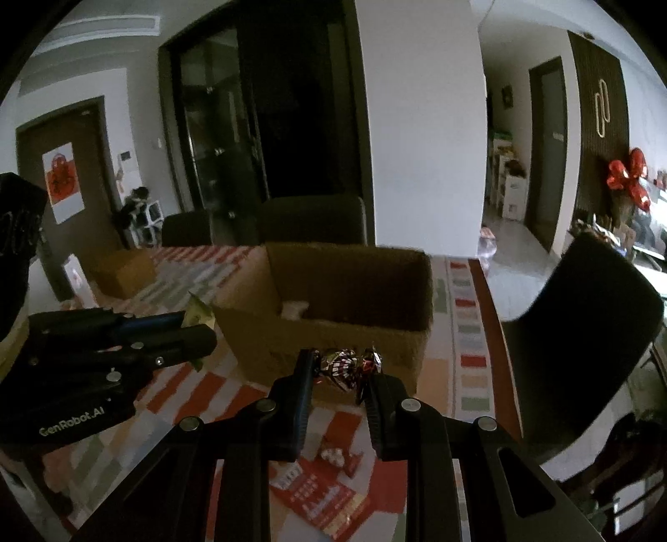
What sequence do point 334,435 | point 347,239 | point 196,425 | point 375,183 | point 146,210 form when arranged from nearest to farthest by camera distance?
point 196,425 → point 334,435 → point 347,239 → point 375,183 → point 146,210

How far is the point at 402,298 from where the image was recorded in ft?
1.162

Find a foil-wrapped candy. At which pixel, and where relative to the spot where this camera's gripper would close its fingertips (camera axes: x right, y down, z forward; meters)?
(346, 367), offset (0.003, -0.002, -0.021)

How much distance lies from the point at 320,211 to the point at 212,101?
147.2cm

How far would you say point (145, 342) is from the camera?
0.098 m

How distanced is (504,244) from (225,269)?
8.652 feet

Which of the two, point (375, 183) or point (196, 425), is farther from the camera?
point (375, 183)

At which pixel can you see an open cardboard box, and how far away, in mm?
(346, 287), 373 mm

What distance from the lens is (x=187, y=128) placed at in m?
1.459

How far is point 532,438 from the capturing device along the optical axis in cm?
36.6

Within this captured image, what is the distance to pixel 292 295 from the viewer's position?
0.414 m

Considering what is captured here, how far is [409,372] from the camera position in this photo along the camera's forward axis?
0.227 metres

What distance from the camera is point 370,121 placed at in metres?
1.095

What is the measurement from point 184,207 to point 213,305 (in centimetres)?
200.3

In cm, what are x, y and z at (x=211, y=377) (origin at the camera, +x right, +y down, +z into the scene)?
(-19.9, 14.4, 35.4)

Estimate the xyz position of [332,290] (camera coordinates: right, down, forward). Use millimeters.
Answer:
(-7, 5, 383)

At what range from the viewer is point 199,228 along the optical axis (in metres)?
0.870

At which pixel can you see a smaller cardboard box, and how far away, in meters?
(125, 271), 0.580 meters

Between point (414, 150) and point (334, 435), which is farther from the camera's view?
point (414, 150)

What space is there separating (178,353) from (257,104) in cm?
174.2
